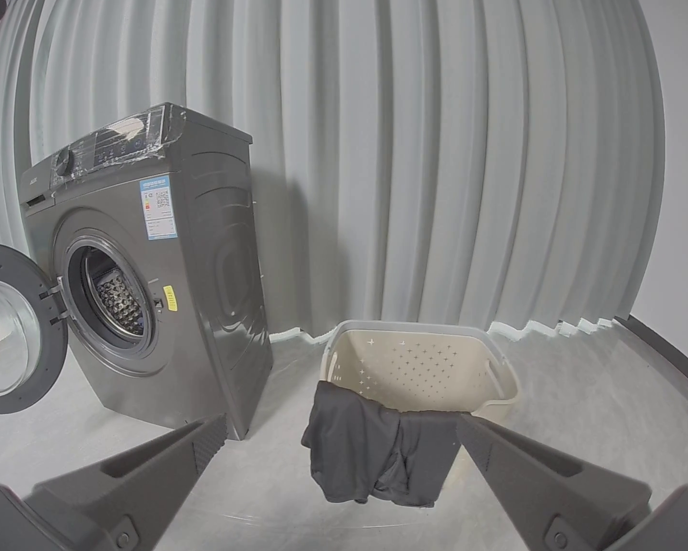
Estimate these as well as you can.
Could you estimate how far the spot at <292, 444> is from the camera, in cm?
62.4 cm.

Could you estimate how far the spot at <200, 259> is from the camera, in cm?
45.6 cm.

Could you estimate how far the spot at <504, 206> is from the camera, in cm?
92.3 cm.

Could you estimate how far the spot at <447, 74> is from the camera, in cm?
77.7 cm.

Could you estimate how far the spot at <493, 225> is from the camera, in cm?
97.0 cm.

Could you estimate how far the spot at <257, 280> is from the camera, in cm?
79.4 cm.

